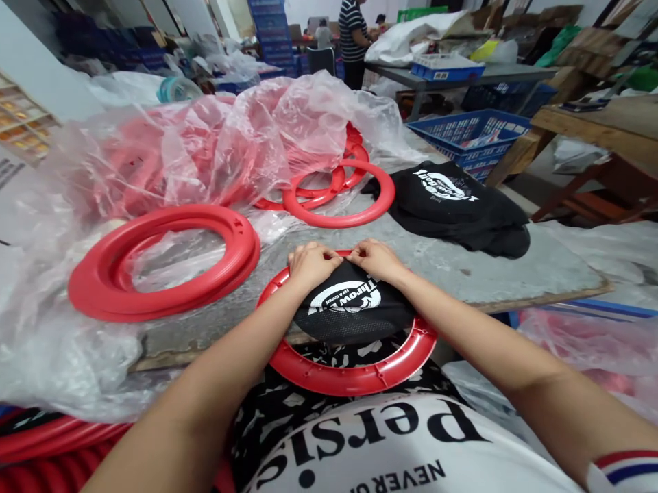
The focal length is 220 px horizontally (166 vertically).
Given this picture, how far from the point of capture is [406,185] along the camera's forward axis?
0.516 metres

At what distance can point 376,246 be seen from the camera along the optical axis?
14.44 inches

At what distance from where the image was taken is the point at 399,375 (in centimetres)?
29.8

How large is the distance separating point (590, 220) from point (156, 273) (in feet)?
5.754

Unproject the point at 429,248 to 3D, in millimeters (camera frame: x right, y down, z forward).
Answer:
(219, 4, 456)

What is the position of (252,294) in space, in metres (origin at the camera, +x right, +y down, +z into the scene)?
(-0.144, 0.119, 0.419)

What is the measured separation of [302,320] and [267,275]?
13.9 cm

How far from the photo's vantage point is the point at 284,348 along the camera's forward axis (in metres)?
0.322

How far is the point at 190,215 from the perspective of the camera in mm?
467

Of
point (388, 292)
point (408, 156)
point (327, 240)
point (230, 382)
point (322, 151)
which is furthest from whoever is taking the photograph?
point (408, 156)

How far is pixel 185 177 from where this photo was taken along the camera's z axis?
48.7cm

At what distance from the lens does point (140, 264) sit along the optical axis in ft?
1.512

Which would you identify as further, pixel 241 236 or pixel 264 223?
pixel 264 223

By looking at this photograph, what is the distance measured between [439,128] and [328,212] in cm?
170.1

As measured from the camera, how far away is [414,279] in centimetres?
31.7

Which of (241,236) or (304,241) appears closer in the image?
(241,236)

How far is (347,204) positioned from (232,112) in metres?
0.459

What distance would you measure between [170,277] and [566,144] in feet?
9.370

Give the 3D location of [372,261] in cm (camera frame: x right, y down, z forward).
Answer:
(7.3, 3.2, 35.4)

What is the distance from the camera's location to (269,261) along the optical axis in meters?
0.467

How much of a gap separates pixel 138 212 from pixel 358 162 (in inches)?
21.98

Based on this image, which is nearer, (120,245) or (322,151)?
(120,245)

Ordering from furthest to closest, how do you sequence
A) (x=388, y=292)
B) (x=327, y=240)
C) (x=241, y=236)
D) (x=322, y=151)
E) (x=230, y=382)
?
1. (x=322, y=151)
2. (x=327, y=240)
3. (x=241, y=236)
4. (x=388, y=292)
5. (x=230, y=382)
